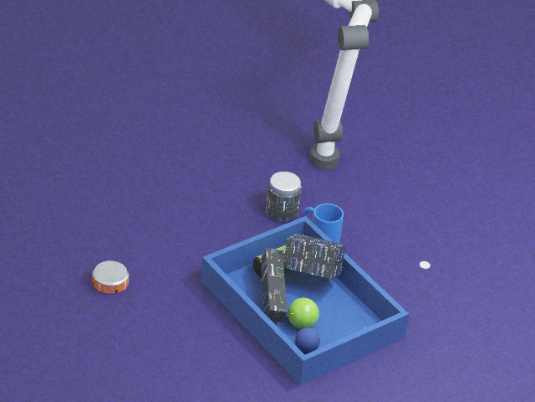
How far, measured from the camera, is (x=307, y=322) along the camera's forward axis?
14.389 ft

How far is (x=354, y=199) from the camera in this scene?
4.812 m

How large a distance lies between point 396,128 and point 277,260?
73.5 cm

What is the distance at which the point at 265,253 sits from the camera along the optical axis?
176.72 inches

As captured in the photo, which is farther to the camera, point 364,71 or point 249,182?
point 364,71

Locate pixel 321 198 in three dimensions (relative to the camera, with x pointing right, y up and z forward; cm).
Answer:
(13.5, 0.5, 480.4)

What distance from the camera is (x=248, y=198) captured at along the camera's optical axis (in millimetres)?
4781

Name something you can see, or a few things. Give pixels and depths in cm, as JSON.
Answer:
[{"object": "can", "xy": [110, 277], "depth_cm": 446.3}, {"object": "jar", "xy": [283, 197], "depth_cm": 466.5}]

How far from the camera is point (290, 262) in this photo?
176.45 inches

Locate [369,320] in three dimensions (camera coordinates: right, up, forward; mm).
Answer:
(236, -277, 4469)

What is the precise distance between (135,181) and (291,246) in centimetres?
52.6

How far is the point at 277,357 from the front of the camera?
14.235ft

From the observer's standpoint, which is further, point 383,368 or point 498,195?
point 498,195

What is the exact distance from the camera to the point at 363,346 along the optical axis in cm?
435.3

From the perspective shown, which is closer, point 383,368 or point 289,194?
point 383,368

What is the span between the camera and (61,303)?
4432mm

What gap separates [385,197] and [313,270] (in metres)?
0.444

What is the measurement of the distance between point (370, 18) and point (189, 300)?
92.9cm
